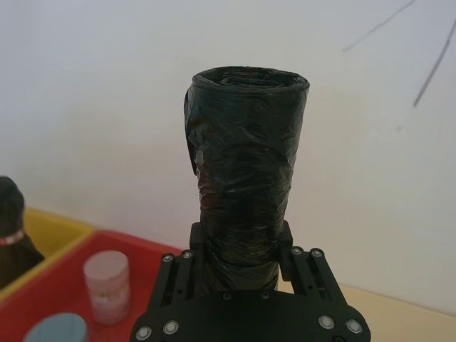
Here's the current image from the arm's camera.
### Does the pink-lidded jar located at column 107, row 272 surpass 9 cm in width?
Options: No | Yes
No

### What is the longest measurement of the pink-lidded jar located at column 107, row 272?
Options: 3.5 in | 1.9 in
3.5 in

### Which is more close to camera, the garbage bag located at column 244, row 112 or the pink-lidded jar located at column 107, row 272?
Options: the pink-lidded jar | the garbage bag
the garbage bag

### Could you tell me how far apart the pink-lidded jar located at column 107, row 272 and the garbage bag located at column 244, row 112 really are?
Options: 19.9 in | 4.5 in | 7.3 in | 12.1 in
12.1 in

